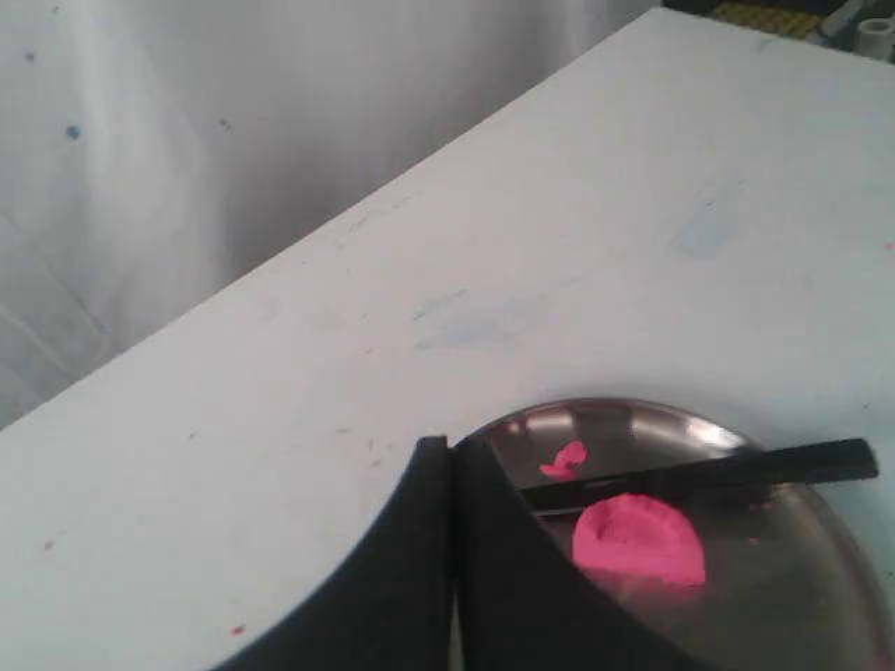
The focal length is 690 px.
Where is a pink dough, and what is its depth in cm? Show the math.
Pixel: (632, 534)
Edge pixels: (636, 574), (649, 498)
Span in the image = sqrt((649 - 636)**2 + (574 - 498)**2) = 77 px
Physical span ~ 4.1 cm
Depth = focal length * physical span / span in the image = 690 * 4.1 / 77 = 36.7 cm
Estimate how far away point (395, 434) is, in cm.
47.7
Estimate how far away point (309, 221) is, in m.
0.743
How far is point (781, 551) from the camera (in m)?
0.370
